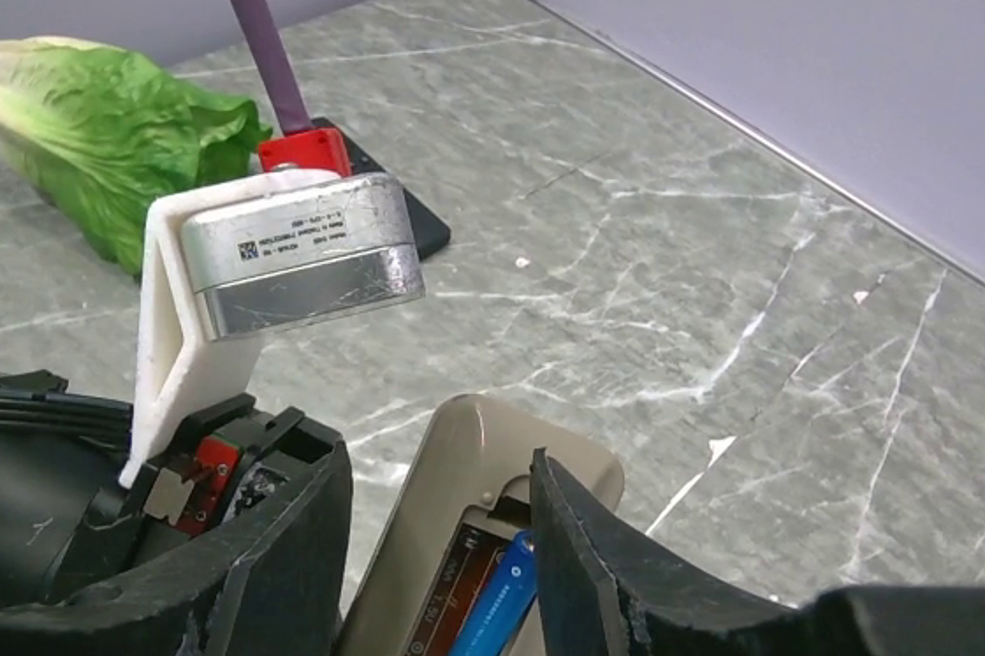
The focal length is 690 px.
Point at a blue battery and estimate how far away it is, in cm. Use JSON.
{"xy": [481, 634], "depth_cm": 15.8}
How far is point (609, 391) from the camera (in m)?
0.421
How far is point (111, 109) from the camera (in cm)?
37.5
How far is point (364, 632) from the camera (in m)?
0.164
